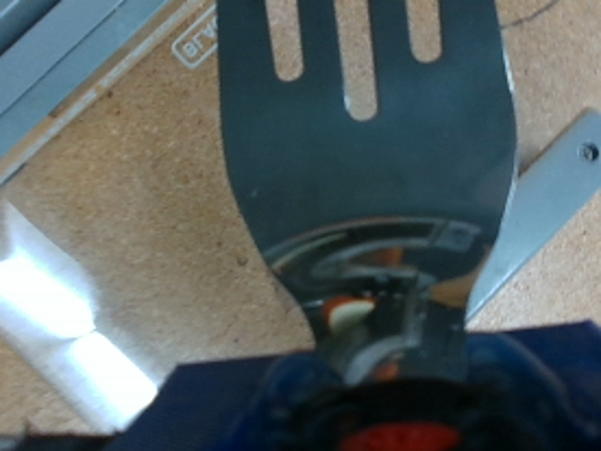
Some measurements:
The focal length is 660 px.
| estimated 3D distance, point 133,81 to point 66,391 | 5.4 inches |
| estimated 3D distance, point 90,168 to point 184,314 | 3.0 inches |
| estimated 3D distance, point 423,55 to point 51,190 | 6.9 inches |
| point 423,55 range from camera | 11.8 inches |
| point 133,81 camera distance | 11.8 inches |
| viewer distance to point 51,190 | 11.7 inches |
